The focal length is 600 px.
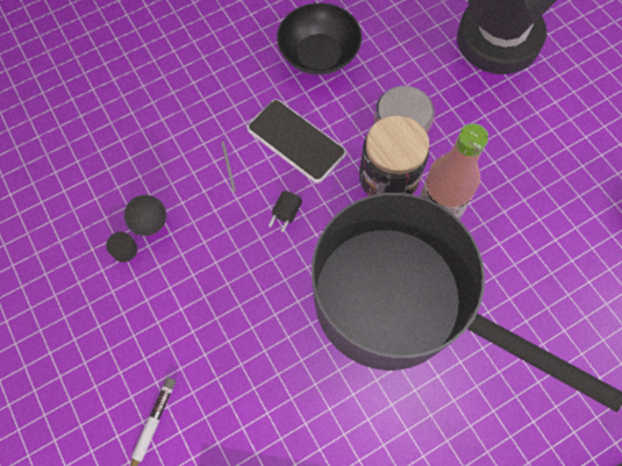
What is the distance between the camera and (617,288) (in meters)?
0.81

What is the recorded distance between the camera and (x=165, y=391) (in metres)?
0.75

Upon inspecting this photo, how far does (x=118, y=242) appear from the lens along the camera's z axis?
813mm

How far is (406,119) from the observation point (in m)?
0.79

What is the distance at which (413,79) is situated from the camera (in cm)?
93.2

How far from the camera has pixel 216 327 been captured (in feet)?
2.61

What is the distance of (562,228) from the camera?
33.18 inches

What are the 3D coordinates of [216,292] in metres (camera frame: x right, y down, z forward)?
(-0.127, 0.080, 0.813)

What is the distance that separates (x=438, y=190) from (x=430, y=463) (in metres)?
0.33

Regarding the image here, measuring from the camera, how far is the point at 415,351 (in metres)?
0.78

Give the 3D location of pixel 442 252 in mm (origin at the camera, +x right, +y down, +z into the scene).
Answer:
(176, 27, 814)

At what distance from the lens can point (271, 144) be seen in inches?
34.81

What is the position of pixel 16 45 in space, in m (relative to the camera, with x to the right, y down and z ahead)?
(-0.473, -0.300, 0.962)

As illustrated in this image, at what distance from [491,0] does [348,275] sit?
42.5cm
